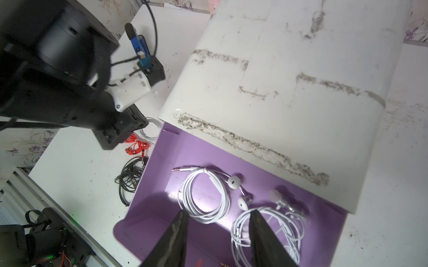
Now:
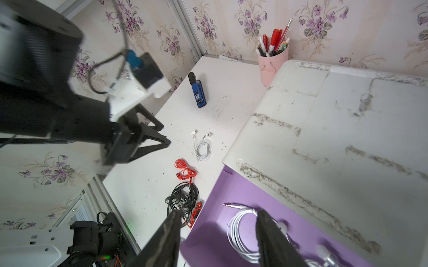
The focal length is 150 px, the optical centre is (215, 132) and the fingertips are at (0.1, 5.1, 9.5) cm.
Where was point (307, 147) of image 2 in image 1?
[255, 82]
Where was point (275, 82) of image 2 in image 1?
[218, 8]
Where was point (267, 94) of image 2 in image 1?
[209, 24]
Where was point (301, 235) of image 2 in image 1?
[255, 184]
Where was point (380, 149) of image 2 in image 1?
[330, 73]
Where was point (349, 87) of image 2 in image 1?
[301, 6]
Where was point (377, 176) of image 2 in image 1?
[327, 103]
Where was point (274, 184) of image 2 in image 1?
[218, 132]
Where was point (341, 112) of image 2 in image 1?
[291, 36]
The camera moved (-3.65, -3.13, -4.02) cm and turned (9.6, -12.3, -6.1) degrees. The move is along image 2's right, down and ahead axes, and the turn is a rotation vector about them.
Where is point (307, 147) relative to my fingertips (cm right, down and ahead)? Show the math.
In image 1: (255, 82)
Lens distortion: small, but non-square pixels can throw off triangulation
Depth ≈ 17.6 cm
Right of the camera ≈ 10.8 cm
Down from the camera ≈ 1.6 cm
Offset = (right, down, depth) - fingertips = (10.8, 1.6, 17.6) - (0.1, 5.1, 9.5) = (10.7, -3.5, 8.1) cm
Would the fingertips close on that exact spot? no
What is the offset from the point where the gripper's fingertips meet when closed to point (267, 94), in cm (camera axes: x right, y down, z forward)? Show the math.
In image 1: (209, 24)
Lens distortion: small, but non-square pixels can throw off triangulation
Depth ≈ 23.4 cm
Right of the camera ≈ 8.1 cm
Down from the camera ≈ -5.6 cm
Offset = (right, down, depth) - fingertips = (8.1, -5.6, 23.4) - (0.1, 5.1, 9.5) = (8.0, -10.7, 13.9) cm
Would the fingertips close on that exact spot? no
